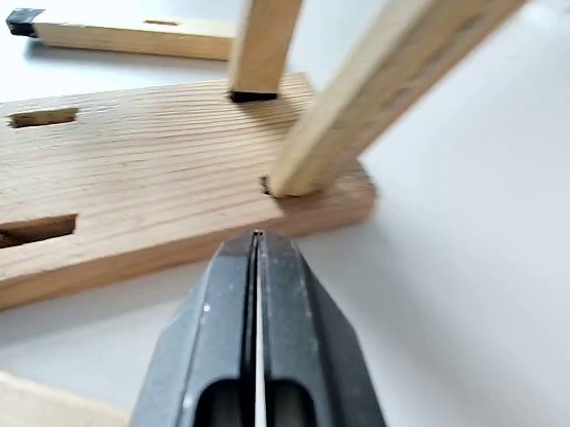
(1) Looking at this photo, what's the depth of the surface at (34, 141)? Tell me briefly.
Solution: Around 174 millimetres.
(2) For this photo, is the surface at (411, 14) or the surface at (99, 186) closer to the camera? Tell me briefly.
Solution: The surface at (411, 14) is in front.
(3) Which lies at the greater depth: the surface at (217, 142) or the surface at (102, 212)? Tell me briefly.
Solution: the surface at (217, 142)
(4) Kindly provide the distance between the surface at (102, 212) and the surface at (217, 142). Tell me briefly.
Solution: 82 millimetres or so.
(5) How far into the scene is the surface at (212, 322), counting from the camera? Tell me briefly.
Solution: It's 59 millimetres away.
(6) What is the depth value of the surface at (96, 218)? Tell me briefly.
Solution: It's 152 millimetres away.
